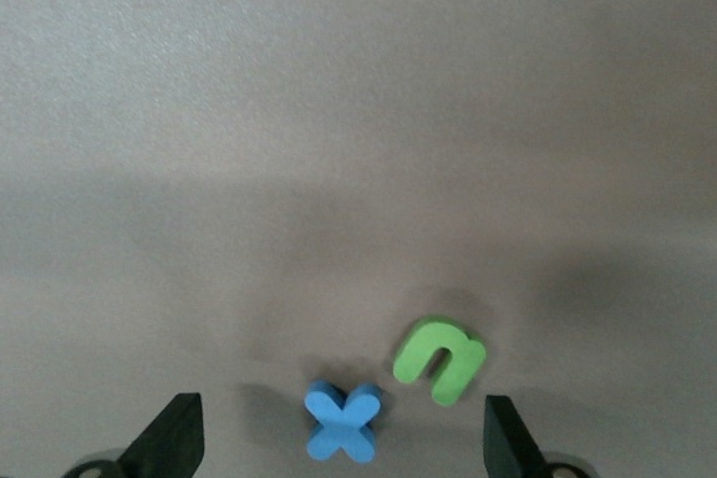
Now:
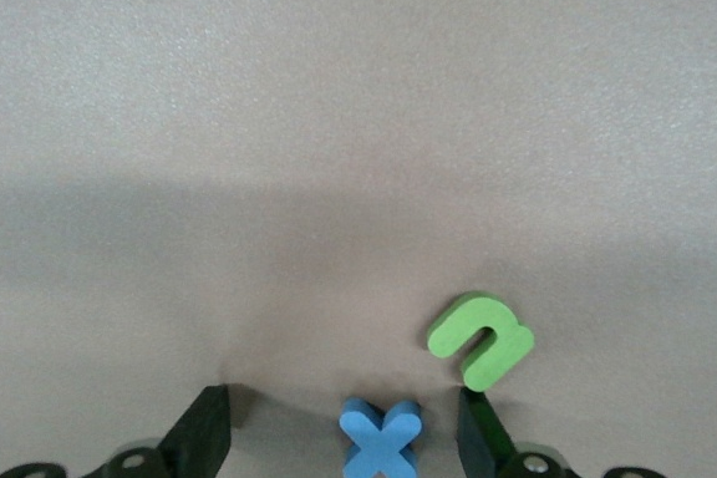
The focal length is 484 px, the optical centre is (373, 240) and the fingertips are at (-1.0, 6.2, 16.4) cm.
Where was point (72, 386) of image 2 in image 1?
[54, 365]
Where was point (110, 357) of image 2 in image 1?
[91, 339]
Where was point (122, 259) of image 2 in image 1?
[104, 247]
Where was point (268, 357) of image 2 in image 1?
[240, 341]
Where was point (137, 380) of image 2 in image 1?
[116, 360]
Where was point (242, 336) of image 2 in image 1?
[216, 321]
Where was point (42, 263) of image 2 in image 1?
[28, 248]
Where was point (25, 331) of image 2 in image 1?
[10, 312]
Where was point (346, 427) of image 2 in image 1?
[311, 406]
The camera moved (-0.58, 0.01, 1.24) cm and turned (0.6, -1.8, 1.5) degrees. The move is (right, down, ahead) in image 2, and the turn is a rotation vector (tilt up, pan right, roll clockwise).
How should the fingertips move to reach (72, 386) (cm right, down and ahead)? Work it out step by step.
Match in image 1: (54, 365)
Lens distortion: small
Corrected for the turn = (54, 365) rotated by (-0.6, 1.8, -1.5) degrees = (78, 376)
Parallax in y = 376 - 386 = -10 px
Pixels from centre = 376 - 240 = 136 px
Depth = (focal length * move down - pixels from centre * move ahead) / parallax = (484 * 0.01 - 136 * 1.24) / (-10) = (4.84 - 168.64) / (-10) = -163.8 / (-10) = 16.4 cm
Right of the camera = (x - centre x) * depth / focal length = (72 - 373) * 16.4 / 484 = -10.2 cm
Down from the camera = (y - centre y) * depth / focal length = (386 - 240) * 16.4 / 484 = 4.9 cm
From the fingertips = (right, down, depth) - fingertips = (-10.2, 4.9, 16.4) - (-1.0, 6.2, 16.4) = (-9.2, -1.3, 0.0) cm
Between the fingers? no
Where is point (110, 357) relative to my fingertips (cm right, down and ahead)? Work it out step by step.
Match in image 1: (91, 339)
Lens distortion: small
Corrected for the turn = (91, 339) rotated by (-0.6, 1.8, -1.5) degrees = (113, 350)
Parallax in y = 350 - 357 = -7 px, too small to triangulate
Depth ≈ 15.3 cm
Right of the camera = (x - centre x) * depth / focal length = (110 - 373) * 15.3 / 484 = -8.3 cm
Down from the camera = (y - centre y) * depth / focal length = (357 - 240) * 15.3 / 484 = 3.7 cm
From the fingertips = (right, down, depth) - fingertips = (-8.3, 3.7, 15.3) - (-1.0, 6.2, 16.4) = (-7.3, -2.5, -1.1) cm
Between the fingers? no
